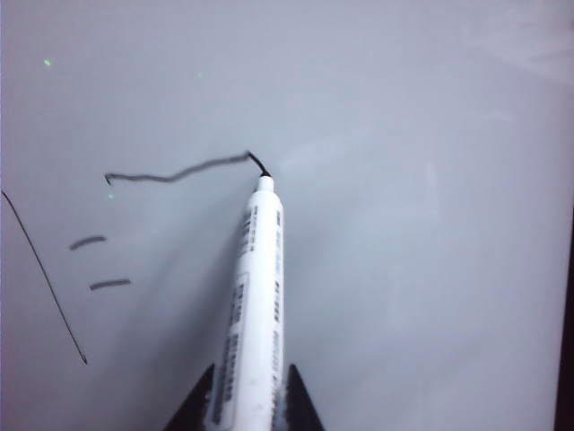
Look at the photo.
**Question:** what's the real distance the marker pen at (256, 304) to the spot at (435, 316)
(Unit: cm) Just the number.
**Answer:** 11.4

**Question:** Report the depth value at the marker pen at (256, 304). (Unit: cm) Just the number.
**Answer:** 10.4

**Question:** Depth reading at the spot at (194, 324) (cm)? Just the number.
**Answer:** 22.9

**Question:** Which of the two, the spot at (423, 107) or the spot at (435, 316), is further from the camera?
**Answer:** spot at (435, 316)

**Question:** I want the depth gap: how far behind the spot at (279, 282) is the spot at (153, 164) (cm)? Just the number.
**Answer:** 7.1

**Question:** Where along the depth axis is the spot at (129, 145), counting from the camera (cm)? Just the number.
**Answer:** 18.5

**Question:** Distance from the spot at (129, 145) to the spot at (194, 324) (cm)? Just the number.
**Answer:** 10.5

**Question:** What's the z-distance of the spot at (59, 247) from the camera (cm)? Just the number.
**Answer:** 22.7

